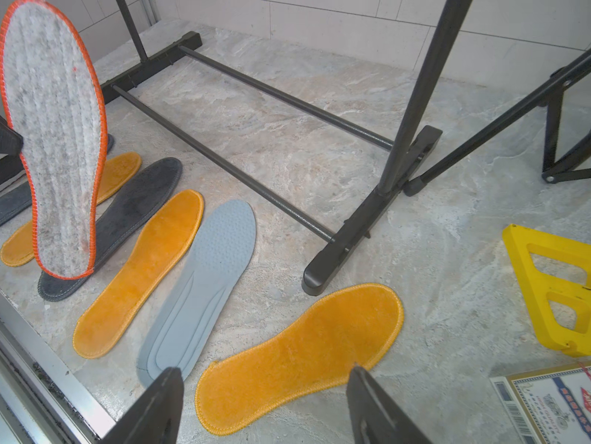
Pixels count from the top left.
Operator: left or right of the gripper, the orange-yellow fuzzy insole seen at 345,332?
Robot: right
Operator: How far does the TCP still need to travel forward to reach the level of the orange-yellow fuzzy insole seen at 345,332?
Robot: 134 millimeters
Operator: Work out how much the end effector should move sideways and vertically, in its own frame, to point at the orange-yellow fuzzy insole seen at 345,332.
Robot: right: 88 millimeters, down: 119 millimeters
